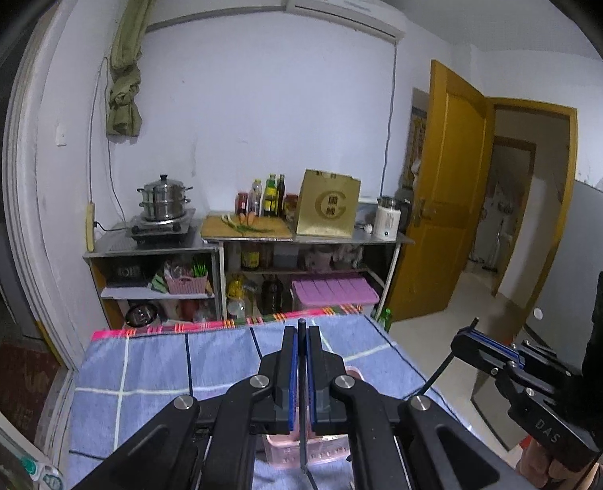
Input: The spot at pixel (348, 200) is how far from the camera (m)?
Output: Approx. 1.19 m.
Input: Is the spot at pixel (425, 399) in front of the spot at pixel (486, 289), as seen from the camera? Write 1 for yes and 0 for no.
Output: 1
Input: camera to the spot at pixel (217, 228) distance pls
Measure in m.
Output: Approx. 1.16 m.
